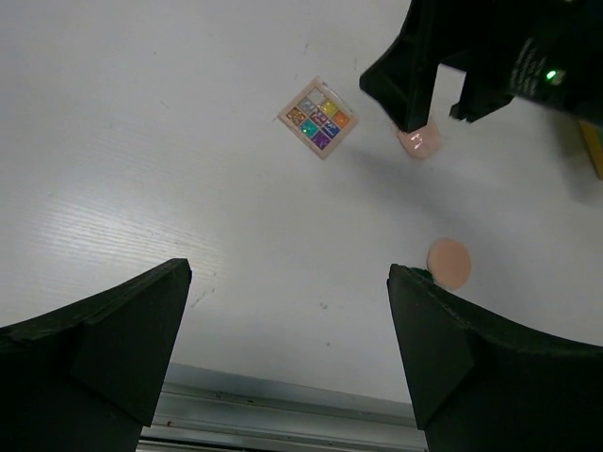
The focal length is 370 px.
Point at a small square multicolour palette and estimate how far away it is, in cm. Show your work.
Pixel: (321, 120)
Endpoints: (297, 95), (341, 140)
Size in pixels = sqrt((341 - 297)**2 + (140 - 95)**2) = 63 px
Real size ~ 7.2 cm
Distance = focal length * real size / size in pixels = 370 * 7.2 / 63 = 42.3 cm
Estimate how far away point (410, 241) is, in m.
0.437
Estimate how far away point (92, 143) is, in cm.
35.1
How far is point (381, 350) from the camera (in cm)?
40.5
